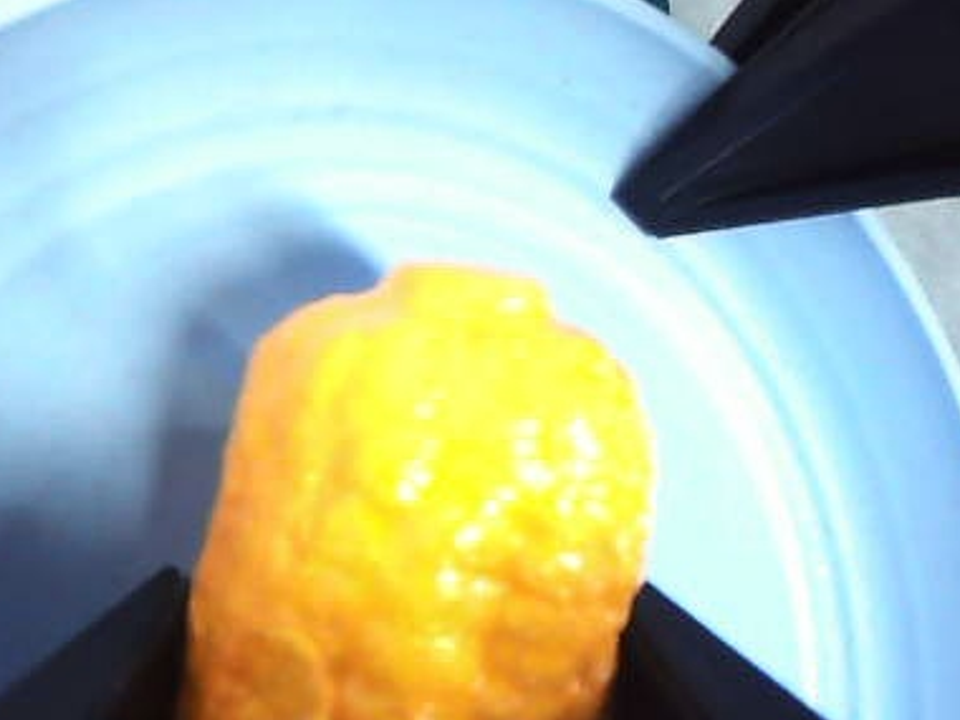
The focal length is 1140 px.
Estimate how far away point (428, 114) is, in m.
0.179
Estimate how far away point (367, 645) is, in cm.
9.1
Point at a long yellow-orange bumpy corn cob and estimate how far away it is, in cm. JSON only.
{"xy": [420, 564], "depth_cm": 9.2}
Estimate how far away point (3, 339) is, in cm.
15.6
